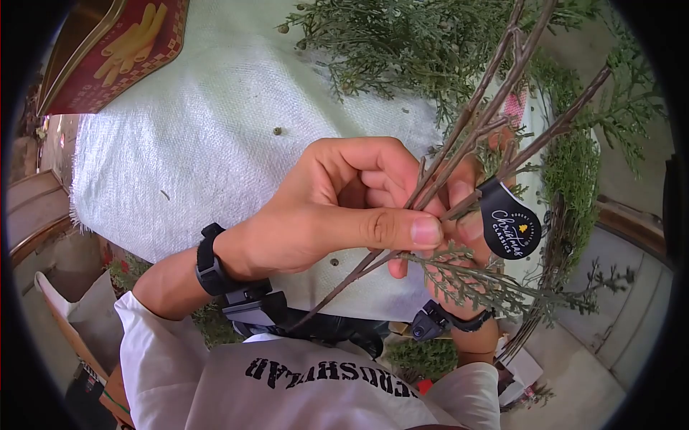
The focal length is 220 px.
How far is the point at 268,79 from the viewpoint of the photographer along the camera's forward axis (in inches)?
6.28

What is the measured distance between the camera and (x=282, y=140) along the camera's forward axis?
0.19 m

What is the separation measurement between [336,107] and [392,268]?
0.14 meters

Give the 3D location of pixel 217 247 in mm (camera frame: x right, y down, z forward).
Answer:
(-98, 29, 150)

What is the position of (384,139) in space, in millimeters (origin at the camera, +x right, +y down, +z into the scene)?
(23, -39, 116)

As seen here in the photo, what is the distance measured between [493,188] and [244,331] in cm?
46.7

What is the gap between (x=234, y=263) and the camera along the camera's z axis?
0.487 feet

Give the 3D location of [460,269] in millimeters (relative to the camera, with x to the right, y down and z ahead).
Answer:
(54, 27, 89)

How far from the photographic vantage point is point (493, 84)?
20.0cm

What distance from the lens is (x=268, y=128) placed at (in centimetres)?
18.2

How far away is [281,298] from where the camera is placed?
0.18 m

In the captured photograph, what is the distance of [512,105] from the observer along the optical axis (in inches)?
7.93

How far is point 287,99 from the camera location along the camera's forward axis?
166mm

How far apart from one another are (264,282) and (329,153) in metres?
0.14

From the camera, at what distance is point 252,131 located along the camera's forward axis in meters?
0.18
